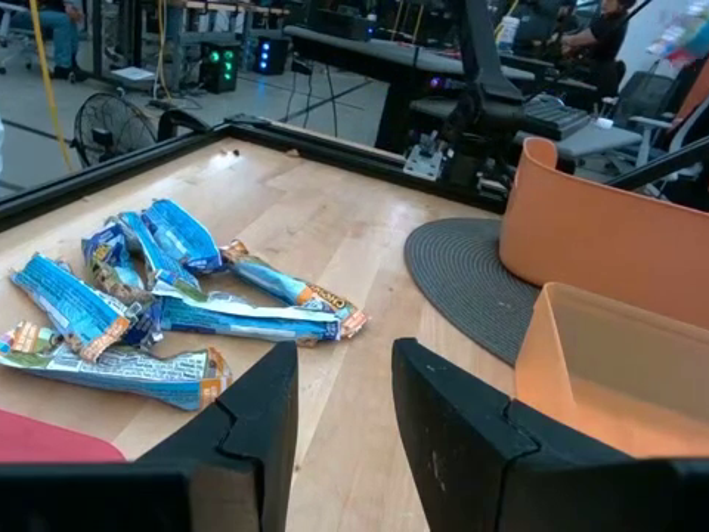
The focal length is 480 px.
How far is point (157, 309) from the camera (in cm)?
31.3
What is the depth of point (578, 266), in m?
0.455
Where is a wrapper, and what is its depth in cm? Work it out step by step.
Position in the image: (302, 294)
Edges: (222, 248), (361, 327)
Apparent size = √((361 − 222)² + (327 − 248)²) = 160 px
True size ≈ 12.8 cm
Depth = focal length × true size / apparent size = 480 × 12.8 / 160 = 38.4 cm
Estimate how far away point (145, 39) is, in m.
3.579
